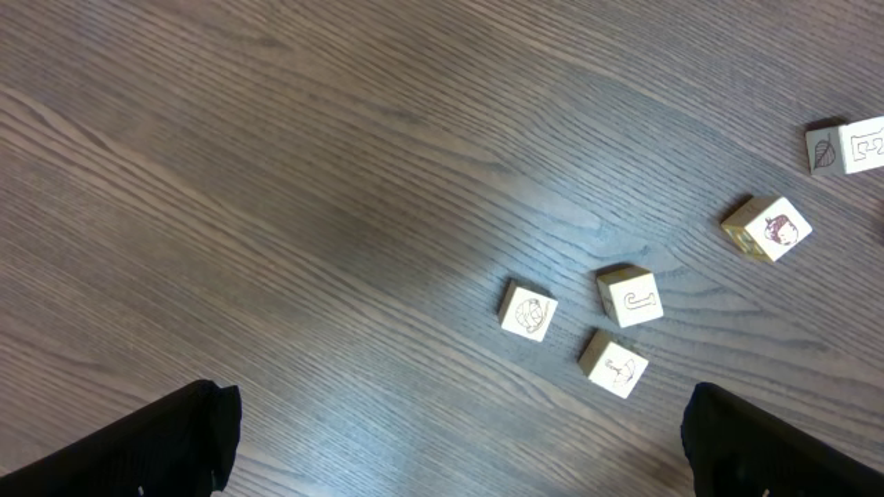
The small wooden cube @ [612, 365] sits 0.234 m from the gripper's fingertips.
For the fingertips to be even with the pale wooden cube @ [846, 147], the arm must advance 0.201 m.
The sideways correction needed to align the end effector with the pale wooden cube @ [846, 147] is 0.246 m to the right.
